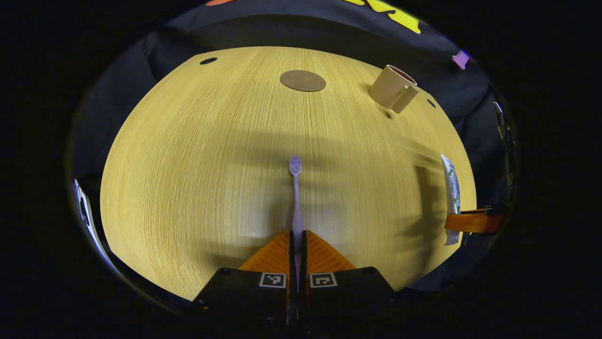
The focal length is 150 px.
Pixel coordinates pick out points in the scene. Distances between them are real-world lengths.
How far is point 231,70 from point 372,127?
312 millimetres

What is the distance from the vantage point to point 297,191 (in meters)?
0.150

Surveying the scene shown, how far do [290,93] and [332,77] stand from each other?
0.127 meters

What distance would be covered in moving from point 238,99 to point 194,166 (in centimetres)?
13.2

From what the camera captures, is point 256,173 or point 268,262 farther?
point 256,173

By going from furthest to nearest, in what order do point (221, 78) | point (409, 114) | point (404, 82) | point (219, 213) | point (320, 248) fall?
point (409, 114) > point (221, 78) > point (404, 82) > point (219, 213) > point (320, 248)

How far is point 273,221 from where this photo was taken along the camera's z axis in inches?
5.59

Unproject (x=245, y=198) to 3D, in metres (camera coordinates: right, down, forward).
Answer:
(-0.058, 0.033, 0.145)

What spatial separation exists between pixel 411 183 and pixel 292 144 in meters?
0.193

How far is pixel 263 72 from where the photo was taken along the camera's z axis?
23.1 centimetres

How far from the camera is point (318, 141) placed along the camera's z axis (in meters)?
0.184

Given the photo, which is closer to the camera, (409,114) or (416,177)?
(416,177)

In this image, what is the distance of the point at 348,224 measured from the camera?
15.1 centimetres

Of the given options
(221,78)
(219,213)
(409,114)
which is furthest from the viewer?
(409,114)

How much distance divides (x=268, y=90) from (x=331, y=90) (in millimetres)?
114

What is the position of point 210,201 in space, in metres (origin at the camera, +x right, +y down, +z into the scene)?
(-0.097, 0.037, 0.136)

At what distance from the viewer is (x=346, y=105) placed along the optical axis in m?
0.222

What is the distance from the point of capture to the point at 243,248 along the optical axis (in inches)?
4.98

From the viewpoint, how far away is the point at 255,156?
164 mm

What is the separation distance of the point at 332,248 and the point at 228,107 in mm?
237

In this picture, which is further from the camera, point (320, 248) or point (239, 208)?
point (239, 208)

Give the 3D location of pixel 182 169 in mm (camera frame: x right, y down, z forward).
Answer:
(-145, -3, 141)

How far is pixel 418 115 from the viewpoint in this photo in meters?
0.270
